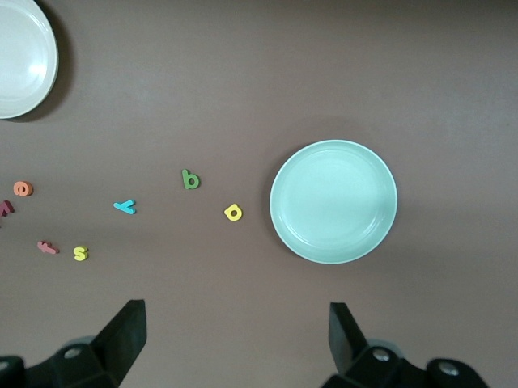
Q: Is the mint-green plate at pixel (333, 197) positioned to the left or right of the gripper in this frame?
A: right
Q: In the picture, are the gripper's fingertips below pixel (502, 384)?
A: no
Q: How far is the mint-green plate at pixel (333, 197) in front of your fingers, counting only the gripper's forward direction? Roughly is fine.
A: approximately 14 inches
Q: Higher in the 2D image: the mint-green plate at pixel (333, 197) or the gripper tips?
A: the mint-green plate at pixel (333, 197)
